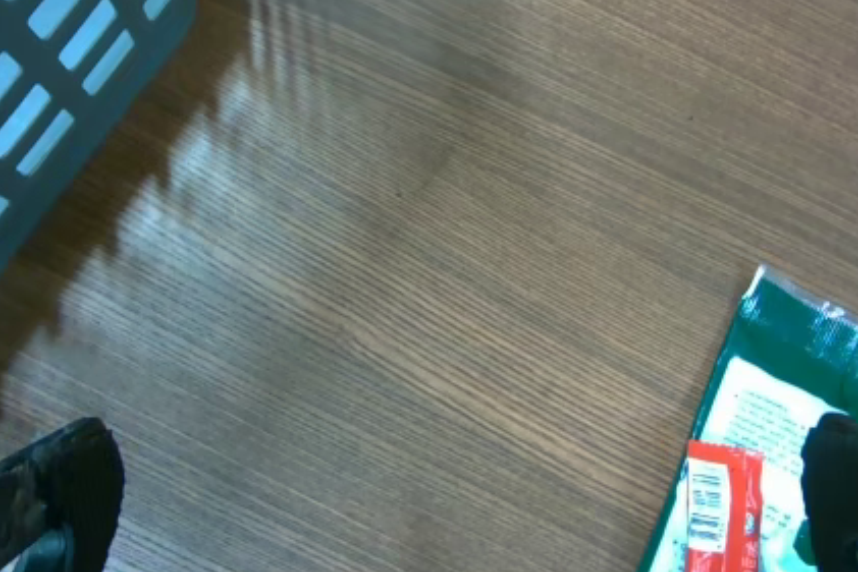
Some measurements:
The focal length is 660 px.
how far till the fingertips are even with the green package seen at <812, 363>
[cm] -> About 16.5 cm
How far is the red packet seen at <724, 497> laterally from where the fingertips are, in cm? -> 10.8 cm to the right
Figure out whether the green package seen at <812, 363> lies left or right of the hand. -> Right
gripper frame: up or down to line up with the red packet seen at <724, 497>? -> Down
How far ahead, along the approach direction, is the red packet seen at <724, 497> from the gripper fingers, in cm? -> About 12.5 cm
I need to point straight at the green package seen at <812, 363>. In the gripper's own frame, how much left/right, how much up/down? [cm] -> 15.4 cm to the right and 11.3 cm down
